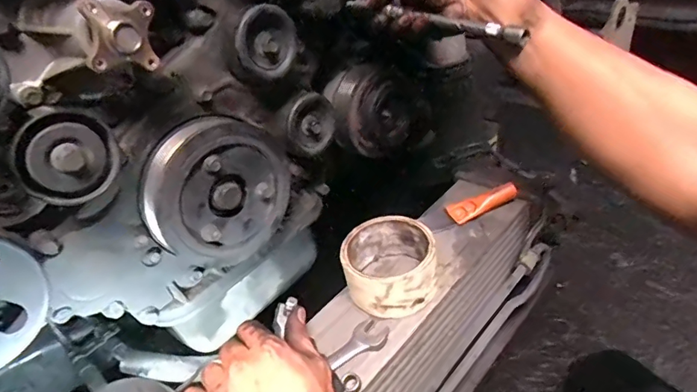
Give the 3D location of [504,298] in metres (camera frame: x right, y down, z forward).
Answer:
(0.172, 0.113, 0.513)

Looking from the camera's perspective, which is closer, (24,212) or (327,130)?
(24,212)

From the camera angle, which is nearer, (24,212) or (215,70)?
(24,212)

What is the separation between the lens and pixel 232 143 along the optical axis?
0.48m

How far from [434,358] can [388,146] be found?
0.29 meters

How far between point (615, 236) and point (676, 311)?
0.20 meters

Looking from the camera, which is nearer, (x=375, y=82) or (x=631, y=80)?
(x=631, y=80)

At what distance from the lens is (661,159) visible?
360mm

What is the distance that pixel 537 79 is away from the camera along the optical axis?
42.3cm

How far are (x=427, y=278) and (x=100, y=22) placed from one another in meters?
0.34

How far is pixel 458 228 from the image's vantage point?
20.59 inches

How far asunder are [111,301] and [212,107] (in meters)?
0.22

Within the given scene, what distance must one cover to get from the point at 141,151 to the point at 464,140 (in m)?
0.42

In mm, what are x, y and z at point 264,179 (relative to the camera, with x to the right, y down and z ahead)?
(-92, -18, 521)

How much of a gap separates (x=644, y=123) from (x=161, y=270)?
1.518ft

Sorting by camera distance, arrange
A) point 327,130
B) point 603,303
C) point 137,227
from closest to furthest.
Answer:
point 137,227 → point 327,130 → point 603,303

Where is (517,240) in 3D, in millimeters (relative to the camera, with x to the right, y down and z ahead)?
(190, 50, 523)

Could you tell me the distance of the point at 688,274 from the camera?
1.02 meters

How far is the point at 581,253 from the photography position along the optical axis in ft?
3.76

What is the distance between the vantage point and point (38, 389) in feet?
2.08

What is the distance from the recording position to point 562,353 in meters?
0.98

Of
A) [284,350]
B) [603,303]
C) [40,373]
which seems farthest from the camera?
[603,303]

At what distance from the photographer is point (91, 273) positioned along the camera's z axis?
45.2 centimetres
